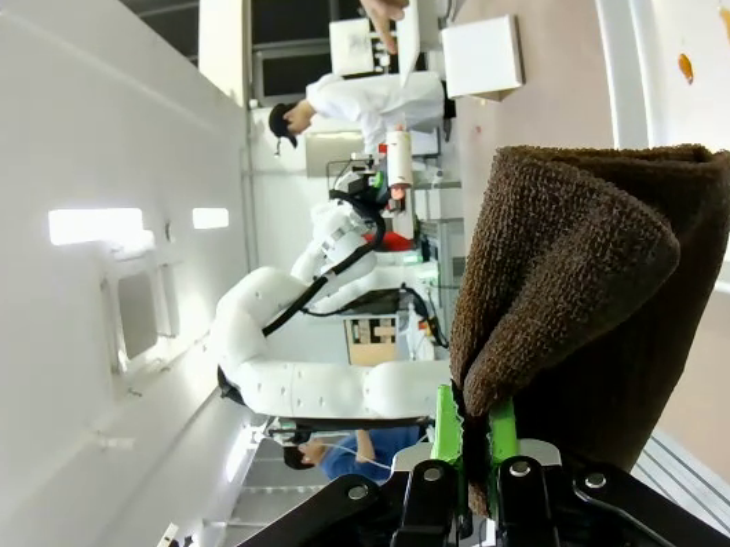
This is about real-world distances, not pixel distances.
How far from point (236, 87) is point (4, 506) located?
4765mm

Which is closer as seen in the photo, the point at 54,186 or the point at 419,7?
the point at 419,7

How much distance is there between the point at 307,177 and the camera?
5478 mm

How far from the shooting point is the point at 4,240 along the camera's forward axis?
178.8 centimetres

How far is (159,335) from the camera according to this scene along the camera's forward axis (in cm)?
335.8

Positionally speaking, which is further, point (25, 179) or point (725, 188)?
point (25, 179)

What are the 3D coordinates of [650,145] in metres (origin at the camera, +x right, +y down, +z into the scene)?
(0.227, -0.102, 0.348)

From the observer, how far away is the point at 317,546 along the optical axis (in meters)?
0.089

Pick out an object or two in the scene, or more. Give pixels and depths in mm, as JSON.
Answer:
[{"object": "folded brown cloth", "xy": [590, 283], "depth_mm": 102}]

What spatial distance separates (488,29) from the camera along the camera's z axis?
633mm

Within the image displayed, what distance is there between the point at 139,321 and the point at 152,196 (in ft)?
3.019

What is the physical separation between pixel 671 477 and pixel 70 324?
8.644 feet

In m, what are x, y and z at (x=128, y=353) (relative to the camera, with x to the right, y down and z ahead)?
(-1.480, 0.501, 2.893)

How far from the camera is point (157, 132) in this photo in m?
3.496

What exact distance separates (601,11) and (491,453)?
0.387 m

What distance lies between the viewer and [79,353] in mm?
2338

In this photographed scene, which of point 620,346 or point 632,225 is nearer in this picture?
point 632,225

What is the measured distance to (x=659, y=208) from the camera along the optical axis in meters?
0.107
